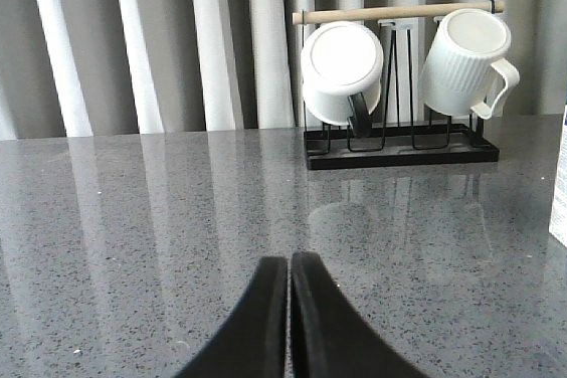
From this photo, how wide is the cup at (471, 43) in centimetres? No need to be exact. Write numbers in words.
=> ten centimetres
